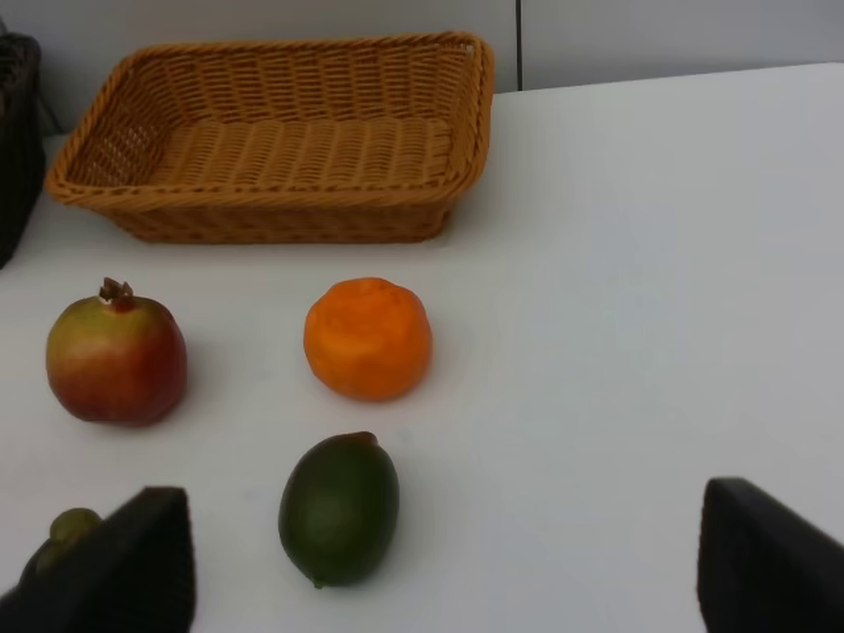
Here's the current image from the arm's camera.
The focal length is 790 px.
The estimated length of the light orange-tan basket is 30 centimetres.
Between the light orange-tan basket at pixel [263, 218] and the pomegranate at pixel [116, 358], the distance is 15 centimetres.
